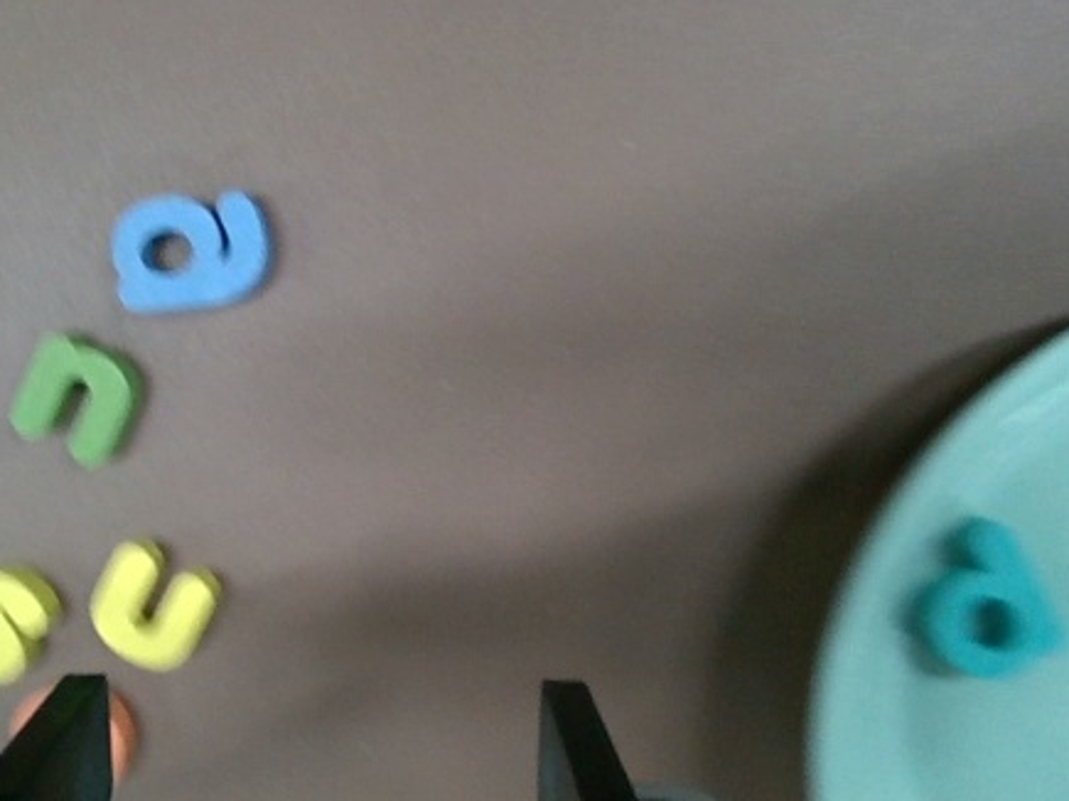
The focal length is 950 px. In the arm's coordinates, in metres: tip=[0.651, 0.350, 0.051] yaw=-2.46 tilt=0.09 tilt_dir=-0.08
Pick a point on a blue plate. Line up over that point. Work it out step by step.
Blue plate: at (1023, 785)
Going straight down, the gripper lands at: (361, 620)
Offset right in the picture ≈ 0.145 m
Offset up in the picture ≈ -0.034 m
Picture right, in the arm's axes = (cos(yaw), sin(yaw)) = (cos(-2.46), sin(-2.46)) = (-0.777, -0.630)
Picture up, in the arm's axes = (-sin(yaw), cos(yaw)) = (0.630, -0.777)
Move = offset right · picture right + offset up · picture up = 0.145 · (-0.777, -0.630) + (-0.034) · (0.630, -0.777) = (-0.134, -0.065) m
Goal = tip + move = (0.651, 0.350) + (-0.134, -0.065) = (0.517, 0.285) m
Length of the move = √((-0.134)² + (-0.065)²) = 0.149 m
Lined up already (within 0.02 m)? 0.149 ≥ 0.02, so no
